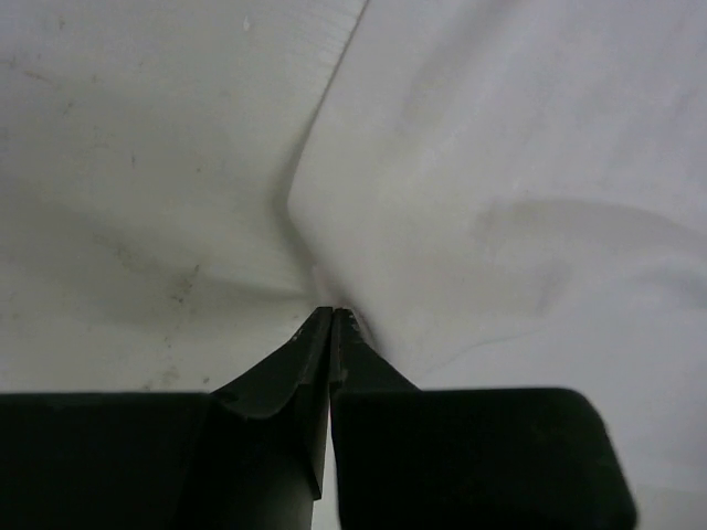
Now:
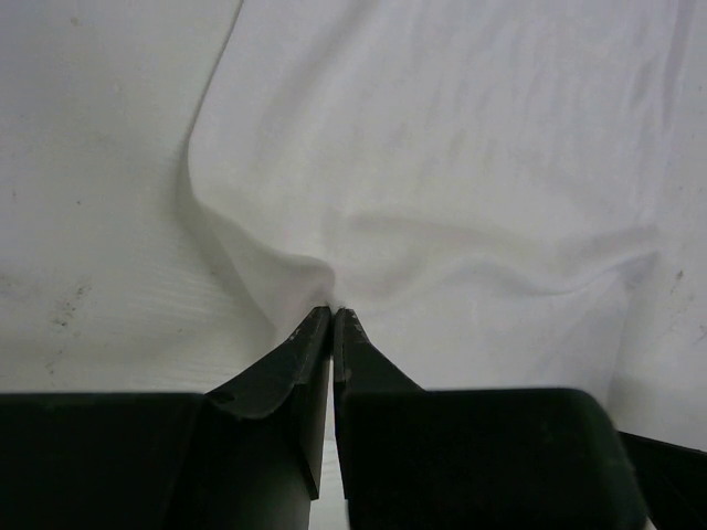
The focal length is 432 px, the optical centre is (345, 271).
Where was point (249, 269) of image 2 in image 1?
[375, 257]
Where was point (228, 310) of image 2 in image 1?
[346, 299]
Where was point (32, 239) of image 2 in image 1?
[152, 211]
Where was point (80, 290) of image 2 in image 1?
[197, 268]
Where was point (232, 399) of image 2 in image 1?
on the gripper
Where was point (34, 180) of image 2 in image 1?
[155, 146]
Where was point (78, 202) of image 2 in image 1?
[199, 173]
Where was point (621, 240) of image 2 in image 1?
out of view
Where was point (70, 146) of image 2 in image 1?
[192, 106]
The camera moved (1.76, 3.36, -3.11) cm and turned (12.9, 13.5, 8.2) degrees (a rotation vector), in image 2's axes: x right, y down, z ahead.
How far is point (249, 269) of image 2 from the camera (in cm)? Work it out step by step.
In image 1: (375, 257)
Lens distortion: small
Corrected for the turn = (375, 257) rotated by (-12.9, -13.5, -8.2) degrees = (277, 359)
Disparity in y = 359 - 269 = 90 px
Pixels from centre = 359 - 271 = 88 px
Depth = (focal length * move down - pixels from centre * move ahead) / disparity = (432 * 3.36 - 88 * (-3.11)) / 90 = (1451.52 - (-273.68)) / 90 = 1725.2 / 90 = 19.2 cm
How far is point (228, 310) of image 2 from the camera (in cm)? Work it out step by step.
In image 1: (346, 299)
Lens distortion: small
Corrected for the turn = (346, 299) rotated by (-12.9, -13.5, -8.2) degrees = (252, 409)
Disparity in y = 409 - 310 = 99 px
Pixels from centre = 409 - 271 = 138 px
Depth = (focal length * move down - pixels from centre * move ahead) / disparity = (432 * 3.36 - 138 * (-3.11)) / 99 = (1451.52 - (-429.18)) / 99 = 1880.7 / 99 = 19.0 cm
